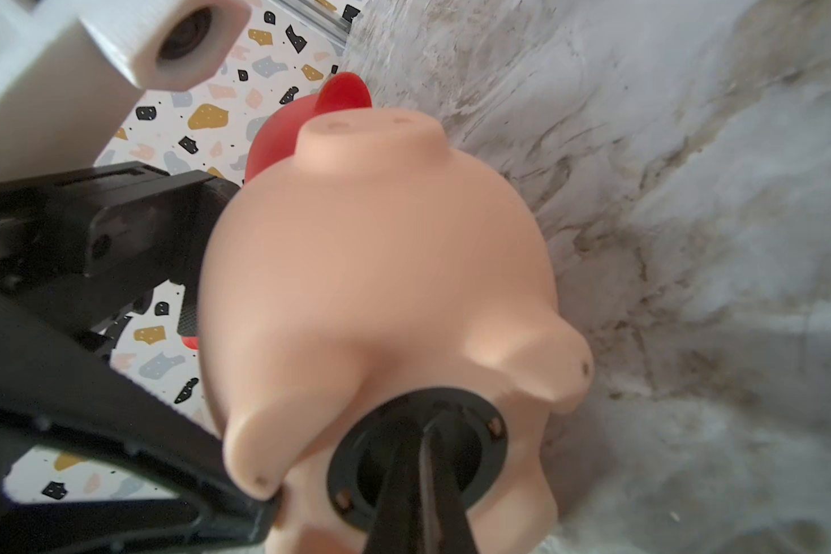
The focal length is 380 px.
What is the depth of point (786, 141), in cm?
9.7
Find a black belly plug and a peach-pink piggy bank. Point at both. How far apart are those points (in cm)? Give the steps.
Black belly plug: pixel (347, 466), depth ≈ 8.2 cm
Peach-pink piggy bank: pixel (376, 271), depth ≈ 7.8 cm
Gap in the image plane ≈ 4.0 cm
Depth gap = 8.2 - 7.8 = 0.4 cm
Straight-line distance = √(gap in the image plane² + depth gap²) = √(4.0² + 0.4²) = 4.0 cm
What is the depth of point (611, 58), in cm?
15.3
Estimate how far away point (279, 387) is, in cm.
7.0
